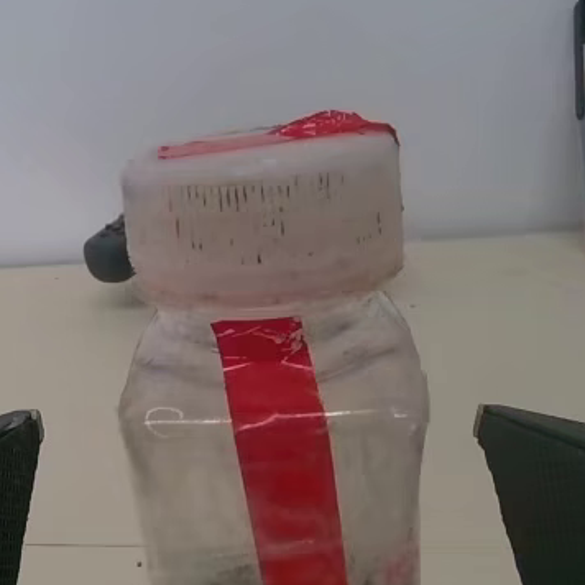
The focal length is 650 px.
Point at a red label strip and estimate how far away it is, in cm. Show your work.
Pixel: (270, 378)
Edges: (257, 547), (341, 533)
Span in pixels = sqrt((341 - 257)^2 + (547 - 533)^2) = 85 px
Real span: about 1.2 cm
Distance from the camera = focal length * real span / span in pixels = 650 * 1.2 / 85 = 9.2 cm
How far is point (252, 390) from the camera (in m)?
0.084
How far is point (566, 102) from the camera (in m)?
0.514
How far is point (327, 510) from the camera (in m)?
0.091
